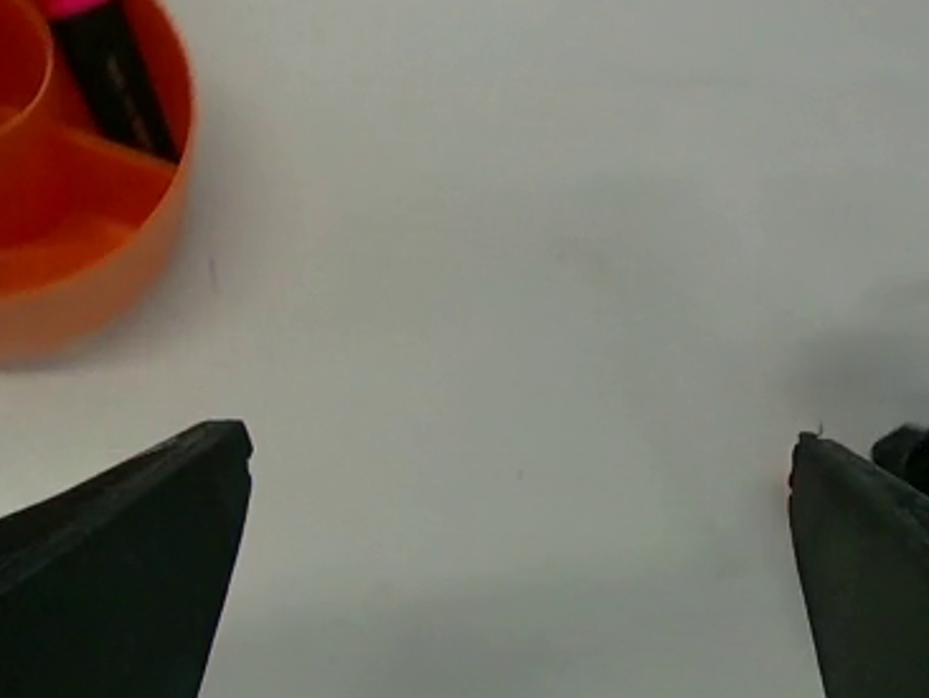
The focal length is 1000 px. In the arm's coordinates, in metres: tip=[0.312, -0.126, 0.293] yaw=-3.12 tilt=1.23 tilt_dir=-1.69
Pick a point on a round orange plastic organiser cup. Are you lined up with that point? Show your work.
Round orange plastic organiser cup: at (21, 229)
Going straight down, the gripper lands at: (280, 584)
Error right in the image ≈ -0.109 m
Error up in the image ≈ 0.118 m
Image right, in the arm's axes = (cos(yaw), sin(yaw)) = (cos(-3.12), sin(-3.12)) = (-1.000, -0.022)
Image up, in the arm's axes = (-sin(yaw), cos(yaw)) = (0.022, -1.000)
Move = error right · image right + error up · image up = -0.109 · (-1.000, -0.022) + 0.118 · (0.022, -1.000) = (0.112, -0.116) m
Target = tip + move = (0.312, -0.126) + (0.112, -0.116) = (0.424, -0.242) m
Length of the move = √(0.112² + (-0.116)²) = 0.161 m
Lined up (within 0.02 m)? 0.161 ≥ 0.02, so no
